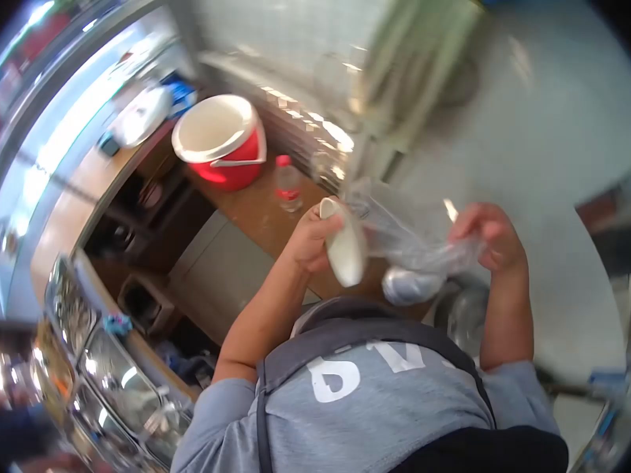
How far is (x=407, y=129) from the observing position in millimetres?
357

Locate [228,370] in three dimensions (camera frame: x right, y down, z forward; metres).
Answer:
(-0.123, 0.188, 0.289)

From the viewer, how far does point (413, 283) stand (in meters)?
0.566

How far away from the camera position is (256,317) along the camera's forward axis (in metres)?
0.320

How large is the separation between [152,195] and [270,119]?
2.153 feet

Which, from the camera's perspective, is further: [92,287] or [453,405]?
[92,287]

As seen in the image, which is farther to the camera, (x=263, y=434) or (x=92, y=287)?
(x=92, y=287)

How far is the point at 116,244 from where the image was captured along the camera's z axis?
0.806 metres

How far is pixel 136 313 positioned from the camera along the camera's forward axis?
0.804m

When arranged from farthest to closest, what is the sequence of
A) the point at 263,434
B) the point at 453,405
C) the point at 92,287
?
the point at 92,287
the point at 263,434
the point at 453,405

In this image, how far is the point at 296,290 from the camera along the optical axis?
344 millimetres

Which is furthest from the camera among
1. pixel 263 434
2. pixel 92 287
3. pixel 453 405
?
pixel 92 287

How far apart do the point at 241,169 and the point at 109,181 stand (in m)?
0.571

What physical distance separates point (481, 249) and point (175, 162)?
1.172 metres

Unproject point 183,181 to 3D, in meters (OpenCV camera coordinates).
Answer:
(-0.626, -0.273, 1.015)

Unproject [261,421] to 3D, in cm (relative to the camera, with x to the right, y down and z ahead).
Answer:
(-4.6, 15.9, 16.1)

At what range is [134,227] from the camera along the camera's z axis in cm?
89.8

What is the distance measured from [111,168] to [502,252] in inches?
45.67

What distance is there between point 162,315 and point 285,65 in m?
1.035

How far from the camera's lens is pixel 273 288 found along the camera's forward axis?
333 millimetres

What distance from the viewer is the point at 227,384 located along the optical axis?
0.783ft

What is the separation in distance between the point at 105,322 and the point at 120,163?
0.577 m

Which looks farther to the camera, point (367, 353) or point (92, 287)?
point (92, 287)
